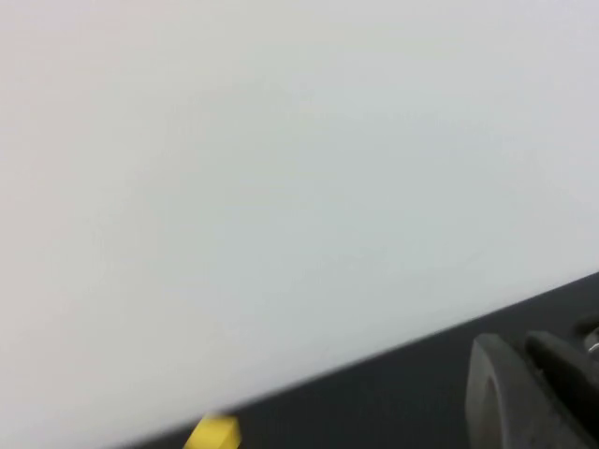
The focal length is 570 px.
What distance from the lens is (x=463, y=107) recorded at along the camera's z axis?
22.87 inches

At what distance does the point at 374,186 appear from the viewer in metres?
0.583

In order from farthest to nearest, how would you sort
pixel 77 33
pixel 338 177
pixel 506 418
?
pixel 338 177, pixel 77 33, pixel 506 418

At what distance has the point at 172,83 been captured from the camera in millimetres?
459

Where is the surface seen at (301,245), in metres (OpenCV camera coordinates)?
(0.006, 0.009, 0.582)

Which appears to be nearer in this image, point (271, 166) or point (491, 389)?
point (491, 389)

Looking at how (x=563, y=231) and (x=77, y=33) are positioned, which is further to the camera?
(x=563, y=231)

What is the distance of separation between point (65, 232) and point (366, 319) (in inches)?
13.66

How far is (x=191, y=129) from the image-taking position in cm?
48.3

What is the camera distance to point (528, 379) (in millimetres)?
90

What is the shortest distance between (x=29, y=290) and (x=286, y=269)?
0.789 ft

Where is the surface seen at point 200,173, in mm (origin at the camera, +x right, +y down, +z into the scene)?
(-85, -57, 504)

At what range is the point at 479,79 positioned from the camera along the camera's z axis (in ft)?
1.883

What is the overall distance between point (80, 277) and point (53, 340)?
7.2 centimetres

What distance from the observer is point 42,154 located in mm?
448

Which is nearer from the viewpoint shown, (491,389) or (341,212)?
(491,389)

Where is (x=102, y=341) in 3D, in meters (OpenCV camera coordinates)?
(-0.186, 0.101, 0.549)

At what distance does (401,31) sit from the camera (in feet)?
1.694

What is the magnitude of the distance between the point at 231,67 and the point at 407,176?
0.223 metres

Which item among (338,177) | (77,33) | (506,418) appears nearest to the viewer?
(506,418)

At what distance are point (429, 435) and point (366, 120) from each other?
32.3 cm

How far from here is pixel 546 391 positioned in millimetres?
87

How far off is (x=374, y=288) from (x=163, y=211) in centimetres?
26.5
